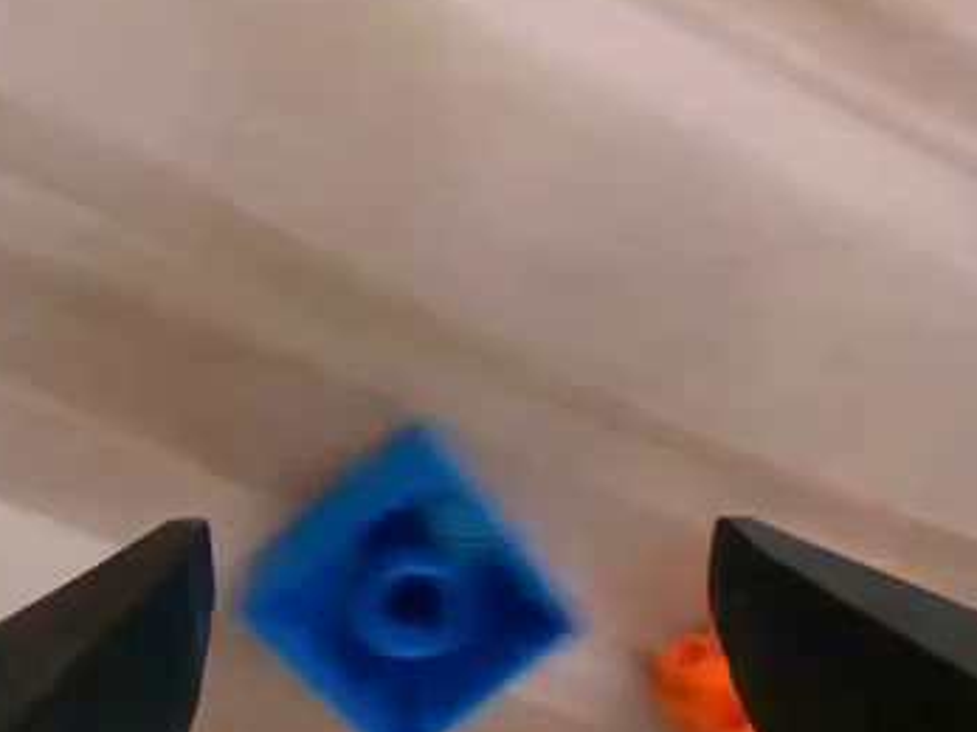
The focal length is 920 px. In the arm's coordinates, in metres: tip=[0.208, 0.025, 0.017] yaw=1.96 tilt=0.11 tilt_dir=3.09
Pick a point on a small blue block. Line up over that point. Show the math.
Small blue block: pixel (406, 592)
Spot straight below the gripper: (446, 476)
Error right in the picture ~ -0.006 m
Error up in the picture ~ -0.018 m
Picture right, in the arm's axes = (cos(yaw), sin(yaw)) = (cos(1.96), sin(1.96)) = (-0.379, 0.925)
Picture up, in the arm's axes = (-sin(yaw), cos(yaw)) = (-0.925, -0.379)
Move = error right * picture right + error up * picture up = -0.006 * (-0.379, 0.925) + (-0.018) * (-0.925, -0.379) = (0.019, 0.001) m
Goal = tip + move = (0.208, 0.025) + (0.019, 0.001) = (0.227, 0.026) m
Distance to move = sqrt(0.019**2 + 0.001**2) = 0.019 m
Lined up before the move (within 0.02 m)? 0.019 < 0.02, so yes
